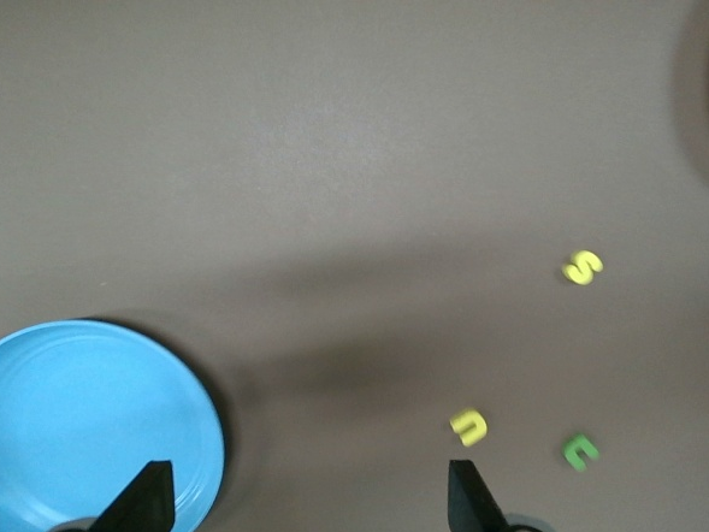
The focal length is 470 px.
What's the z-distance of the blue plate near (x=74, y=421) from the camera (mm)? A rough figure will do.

352

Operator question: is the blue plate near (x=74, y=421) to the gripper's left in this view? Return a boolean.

true

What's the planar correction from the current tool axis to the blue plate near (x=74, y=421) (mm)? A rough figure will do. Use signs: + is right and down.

-194, 51

